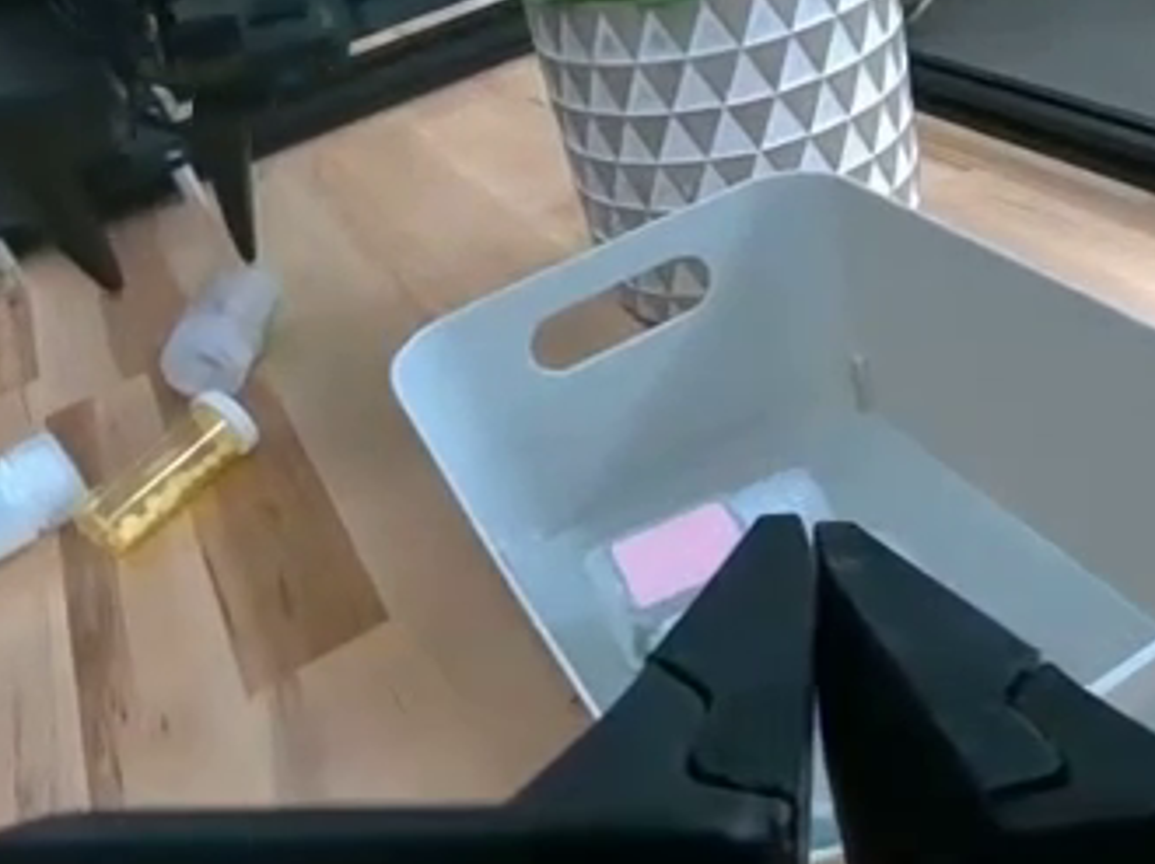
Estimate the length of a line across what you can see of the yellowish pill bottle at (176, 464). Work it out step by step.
Real size ≈ 6.6 cm
Endpoints: (92, 541), (240, 408)
Apparent size = √((240 - 92)² + (541 - 408)²) = 199 px
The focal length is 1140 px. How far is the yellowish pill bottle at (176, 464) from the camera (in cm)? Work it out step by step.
Depth = focal length × real size / apparent size = 1140 × 6.6 / 199 = 37.8 cm
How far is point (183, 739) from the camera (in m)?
0.306
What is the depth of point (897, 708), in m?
0.072
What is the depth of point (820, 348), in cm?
35.3
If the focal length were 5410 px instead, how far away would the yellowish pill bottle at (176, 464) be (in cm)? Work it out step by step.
Depth = focal length × real size / apparent size = 5410 × 6.6 / 199 = 179.4 cm
